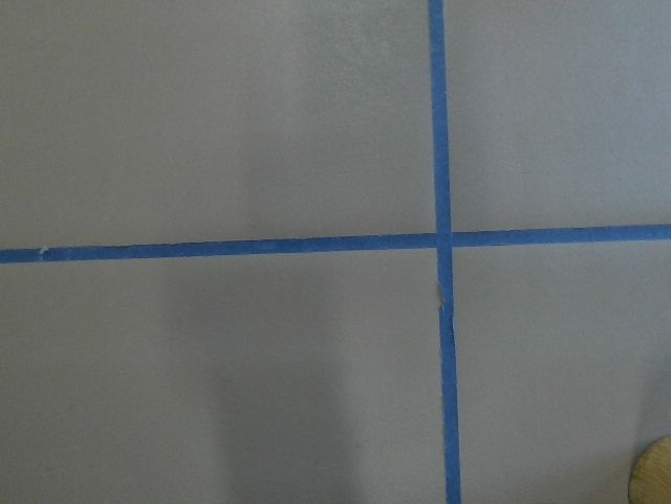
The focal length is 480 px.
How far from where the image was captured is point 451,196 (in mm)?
331

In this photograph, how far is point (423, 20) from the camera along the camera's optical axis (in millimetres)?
334

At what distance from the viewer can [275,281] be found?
0.338m

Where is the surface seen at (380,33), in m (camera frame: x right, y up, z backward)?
(0.030, 0.150, -0.336)

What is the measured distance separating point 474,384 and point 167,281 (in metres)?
0.224

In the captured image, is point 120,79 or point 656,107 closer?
point 656,107

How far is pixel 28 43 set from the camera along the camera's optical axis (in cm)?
35.3

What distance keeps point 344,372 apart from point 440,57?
0.226 metres

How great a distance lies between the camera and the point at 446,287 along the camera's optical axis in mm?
330

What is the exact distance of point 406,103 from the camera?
33.4 cm

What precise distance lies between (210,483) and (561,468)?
0.786 feet

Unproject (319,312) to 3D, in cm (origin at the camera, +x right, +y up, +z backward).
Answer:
(-1.2, -4.3, -33.6)

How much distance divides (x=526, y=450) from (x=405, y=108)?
24.6cm

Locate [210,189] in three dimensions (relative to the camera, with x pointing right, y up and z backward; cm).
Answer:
(-8.9, 4.3, -34.2)

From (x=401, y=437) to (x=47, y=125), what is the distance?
335 millimetres

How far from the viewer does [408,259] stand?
0.332 meters

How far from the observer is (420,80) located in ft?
1.094

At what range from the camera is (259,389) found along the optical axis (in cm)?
33.8

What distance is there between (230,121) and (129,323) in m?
0.160
